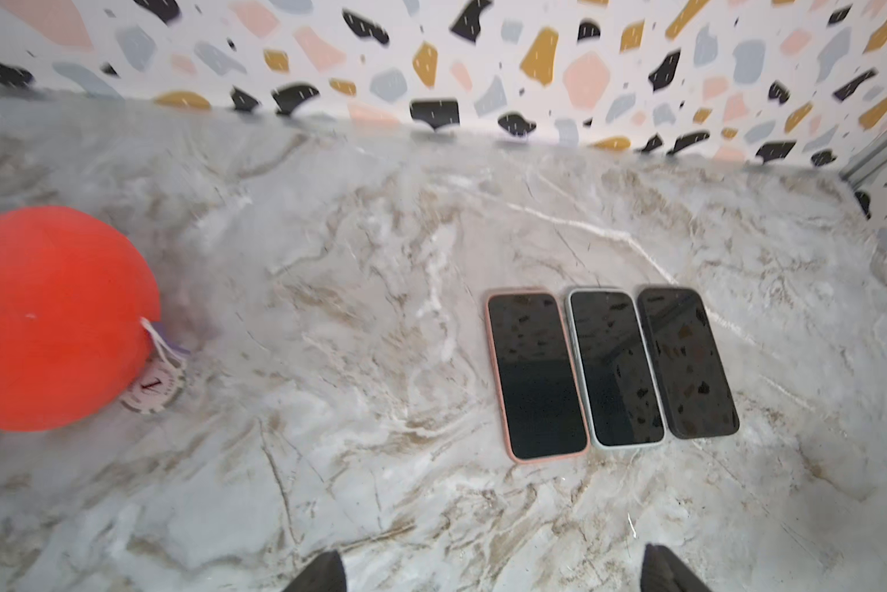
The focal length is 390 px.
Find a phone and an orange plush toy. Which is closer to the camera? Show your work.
Phone: pixel (531, 357), depth ≈ 35.6 cm
Orange plush toy: pixel (52, 281), depth ≈ 21.8 cm
Depths: 21.8 < 35.6
Closer to the camera: orange plush toy
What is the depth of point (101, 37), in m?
0.345
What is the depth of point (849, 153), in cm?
60.1
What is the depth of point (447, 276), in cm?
37.9
